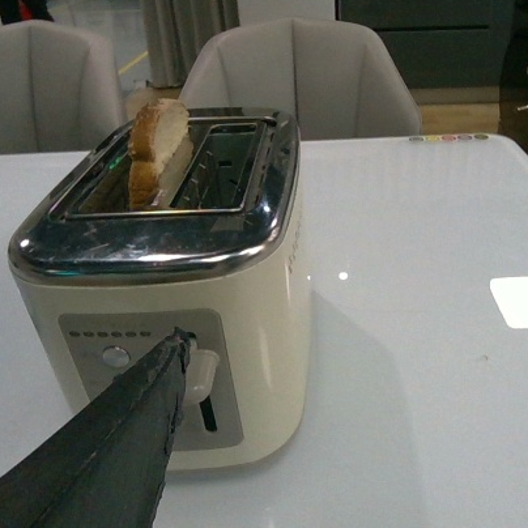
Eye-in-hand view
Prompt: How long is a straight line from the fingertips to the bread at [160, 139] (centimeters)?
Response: 27.7 centimeters

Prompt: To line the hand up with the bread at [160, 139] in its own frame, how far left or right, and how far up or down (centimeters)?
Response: 12.4 centimeters to the left and 5.3 centimeters down

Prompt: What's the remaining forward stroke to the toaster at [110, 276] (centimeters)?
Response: 12.9 centimeters

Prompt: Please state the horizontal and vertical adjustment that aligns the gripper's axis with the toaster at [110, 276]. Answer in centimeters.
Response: 11.9 centimeters to the left and 8.0 centimeters down

